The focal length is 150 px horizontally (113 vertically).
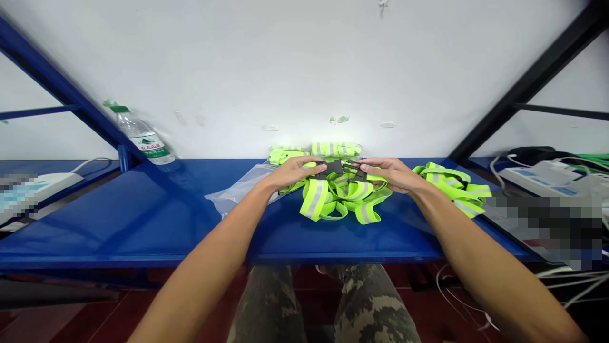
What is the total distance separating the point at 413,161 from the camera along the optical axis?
1.964ft

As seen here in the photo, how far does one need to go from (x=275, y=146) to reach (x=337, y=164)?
26.4 centimetres

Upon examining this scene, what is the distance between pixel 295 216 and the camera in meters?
0.354

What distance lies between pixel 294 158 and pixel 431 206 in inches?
10.44

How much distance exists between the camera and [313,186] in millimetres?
278

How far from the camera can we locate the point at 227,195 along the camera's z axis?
1.106 feet

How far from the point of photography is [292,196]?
0.387 metres

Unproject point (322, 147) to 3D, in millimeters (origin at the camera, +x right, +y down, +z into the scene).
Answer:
(56, -101, 456)

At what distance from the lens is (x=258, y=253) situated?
0.292 metres

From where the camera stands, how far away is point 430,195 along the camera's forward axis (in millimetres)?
255

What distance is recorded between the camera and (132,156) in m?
0.512

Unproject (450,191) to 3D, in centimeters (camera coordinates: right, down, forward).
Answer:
(31.5, 5.5, 32.2)

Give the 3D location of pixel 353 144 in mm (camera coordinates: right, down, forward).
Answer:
(150, -109, 454)

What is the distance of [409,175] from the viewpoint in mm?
260

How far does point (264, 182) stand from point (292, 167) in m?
0.064
